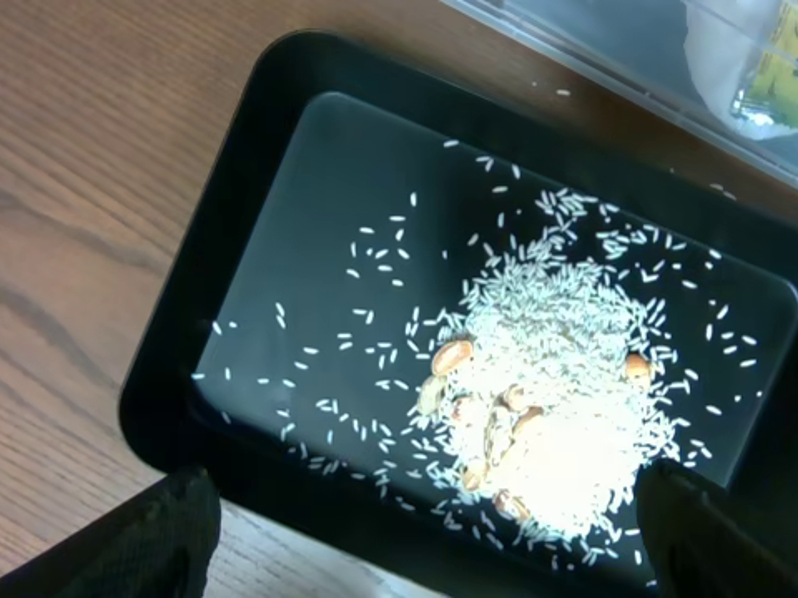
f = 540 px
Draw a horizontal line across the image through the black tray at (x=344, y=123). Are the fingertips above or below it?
Below
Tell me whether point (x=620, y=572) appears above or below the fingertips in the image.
Below
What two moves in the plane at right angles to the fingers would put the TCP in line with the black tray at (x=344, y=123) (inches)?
Left 1.4 inches, then up 1.4 inches
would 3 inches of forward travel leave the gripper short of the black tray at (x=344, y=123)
Yes
